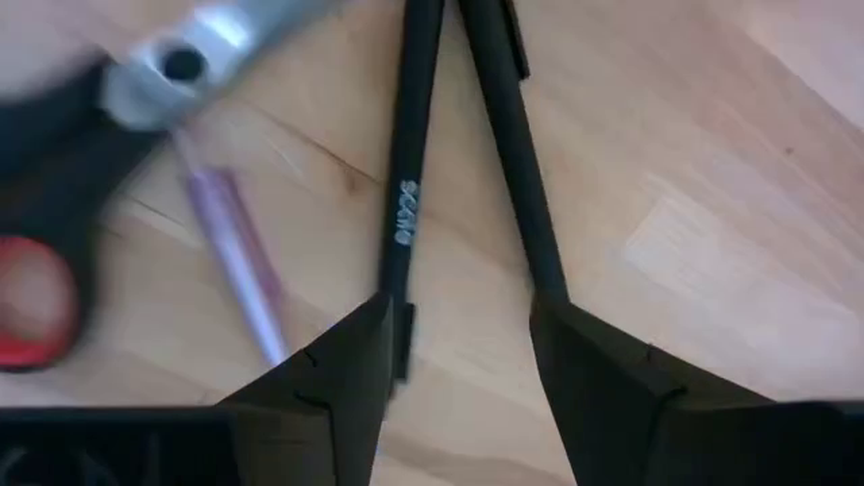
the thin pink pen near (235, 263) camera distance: 13.3 cm
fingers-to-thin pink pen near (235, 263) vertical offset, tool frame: 0.3 cm up
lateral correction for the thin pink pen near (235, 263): left
